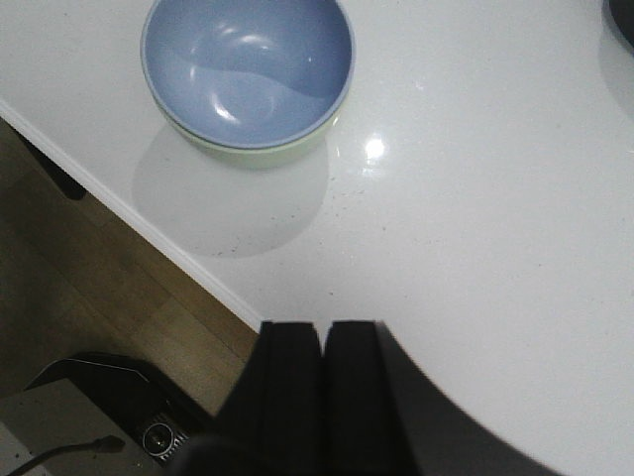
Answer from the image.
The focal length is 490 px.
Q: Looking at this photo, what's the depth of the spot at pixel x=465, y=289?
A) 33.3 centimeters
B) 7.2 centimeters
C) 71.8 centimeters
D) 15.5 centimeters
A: A
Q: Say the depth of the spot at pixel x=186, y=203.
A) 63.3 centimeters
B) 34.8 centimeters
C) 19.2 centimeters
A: B
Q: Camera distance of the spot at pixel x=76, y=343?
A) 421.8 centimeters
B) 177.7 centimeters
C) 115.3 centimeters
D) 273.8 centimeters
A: C
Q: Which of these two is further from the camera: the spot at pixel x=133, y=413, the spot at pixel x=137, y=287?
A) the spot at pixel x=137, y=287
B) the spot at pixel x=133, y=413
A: A
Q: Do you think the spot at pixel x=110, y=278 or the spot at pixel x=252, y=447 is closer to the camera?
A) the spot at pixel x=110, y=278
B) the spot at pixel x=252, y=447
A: B
